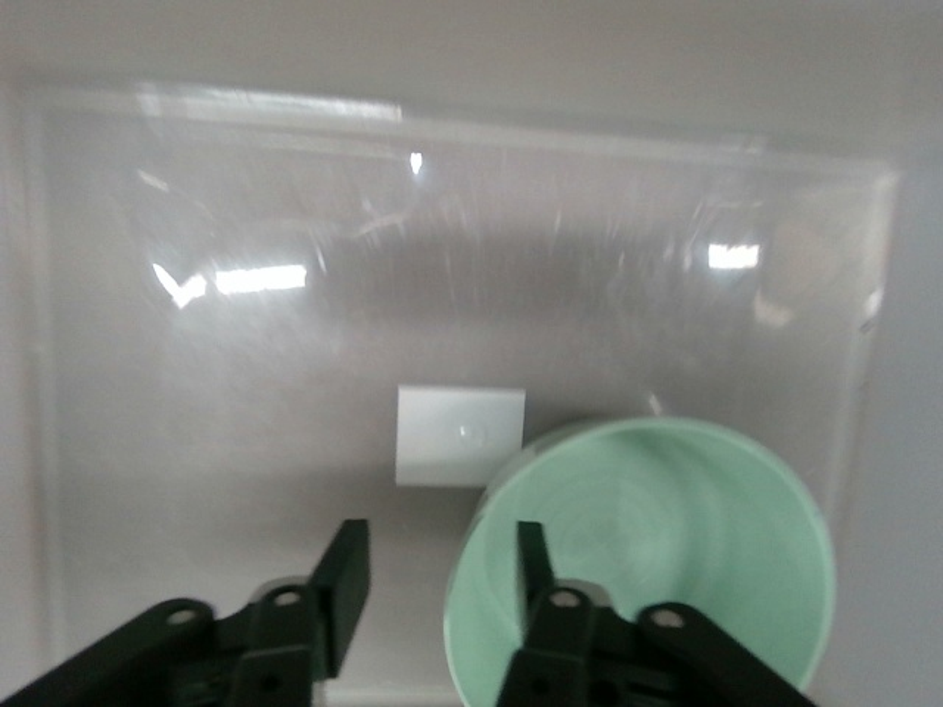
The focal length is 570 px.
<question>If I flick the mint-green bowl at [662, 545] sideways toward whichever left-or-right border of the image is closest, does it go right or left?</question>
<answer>right</answer>
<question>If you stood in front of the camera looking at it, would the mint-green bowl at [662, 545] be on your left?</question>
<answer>yes</answer>
